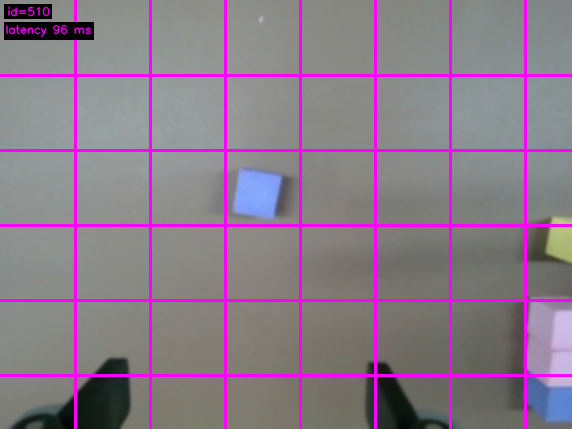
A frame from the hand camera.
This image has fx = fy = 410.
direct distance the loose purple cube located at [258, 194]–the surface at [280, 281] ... 16.0 cm.
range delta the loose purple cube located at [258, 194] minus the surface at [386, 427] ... 44.3 cm.
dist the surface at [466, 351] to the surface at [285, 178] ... 41.5 cm.
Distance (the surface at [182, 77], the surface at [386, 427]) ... 57.4 cm.
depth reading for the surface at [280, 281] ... 64.5 cm.
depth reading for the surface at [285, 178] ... 62.1 cm.
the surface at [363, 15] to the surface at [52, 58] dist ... 45.5 cm.
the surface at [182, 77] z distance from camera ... 59.7 cm.
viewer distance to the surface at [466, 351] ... 66.9 cm.
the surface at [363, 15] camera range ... 59.0 cm.
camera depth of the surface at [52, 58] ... 58.9 cm.
